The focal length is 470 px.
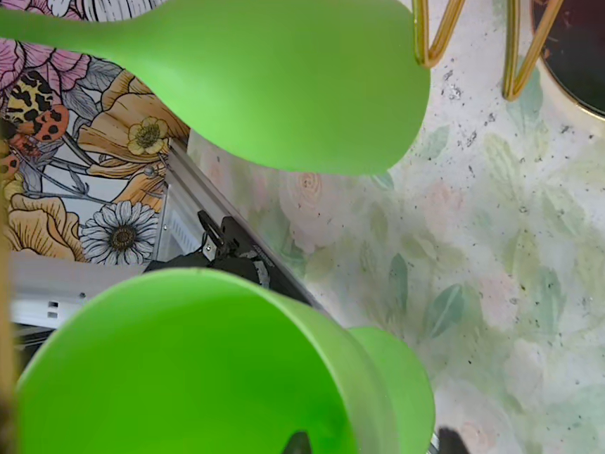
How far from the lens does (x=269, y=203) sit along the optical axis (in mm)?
570

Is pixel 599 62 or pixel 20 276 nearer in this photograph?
pixel 599 62

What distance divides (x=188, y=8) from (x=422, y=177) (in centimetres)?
26.2

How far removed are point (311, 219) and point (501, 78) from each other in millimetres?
250

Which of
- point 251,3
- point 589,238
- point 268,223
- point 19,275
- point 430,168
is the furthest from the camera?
point 268,223

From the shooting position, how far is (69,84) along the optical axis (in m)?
0.68

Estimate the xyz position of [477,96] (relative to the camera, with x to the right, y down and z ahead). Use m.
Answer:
(0.131, -0.090, 0.332)

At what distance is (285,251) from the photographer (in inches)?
21.61

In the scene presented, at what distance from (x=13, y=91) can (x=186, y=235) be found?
0.28 metres

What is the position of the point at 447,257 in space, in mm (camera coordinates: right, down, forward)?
(117, 23, 367)

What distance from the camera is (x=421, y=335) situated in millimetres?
394

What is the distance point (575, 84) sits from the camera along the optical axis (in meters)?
0.26

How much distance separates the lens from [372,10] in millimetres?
182

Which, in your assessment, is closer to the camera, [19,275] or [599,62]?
[599,62]

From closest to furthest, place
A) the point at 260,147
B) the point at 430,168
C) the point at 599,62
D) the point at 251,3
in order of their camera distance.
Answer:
1. the point at 251,3
2. the point at 260,147
3. the point at 599,62
4. the point at 430,168

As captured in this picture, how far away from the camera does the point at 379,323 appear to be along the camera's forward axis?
0.43m

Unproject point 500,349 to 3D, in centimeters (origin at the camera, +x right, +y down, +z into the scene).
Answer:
(14.6, 8.4, 33.5)

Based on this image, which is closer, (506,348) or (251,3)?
(251,3)

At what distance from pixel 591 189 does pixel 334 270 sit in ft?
0.86

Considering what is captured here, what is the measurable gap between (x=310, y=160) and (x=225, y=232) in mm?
458

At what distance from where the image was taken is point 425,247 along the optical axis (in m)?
0.38

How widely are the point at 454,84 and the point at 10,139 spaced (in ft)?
1.94

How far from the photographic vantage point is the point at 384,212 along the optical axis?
41.9 centimetres
